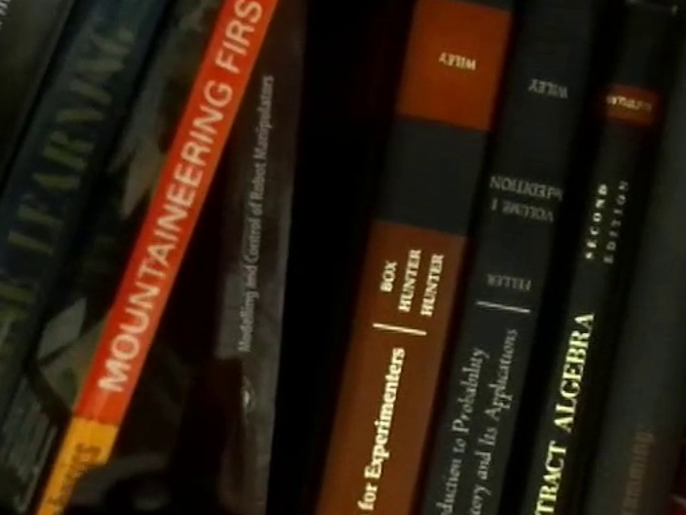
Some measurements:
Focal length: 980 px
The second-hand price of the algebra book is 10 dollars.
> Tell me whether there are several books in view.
Yes, several books are standing side by side.
> So how far away from us is the point at (30, 460) in this picture (inches)? A rough figure will do.
8in
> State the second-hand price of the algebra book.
The second-hand price of the algebra book is 10 dollars.
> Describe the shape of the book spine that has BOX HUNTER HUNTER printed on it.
Long, narrow rectangle
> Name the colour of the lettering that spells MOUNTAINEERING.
White
> what depth is the orange-brown upright book near (399, 385) at
Use inches. A rough figure will do.
12in
> What depth would a depth sensor at the camera report for the point at (39, 133) (inches)? A rough figure will do.
10in
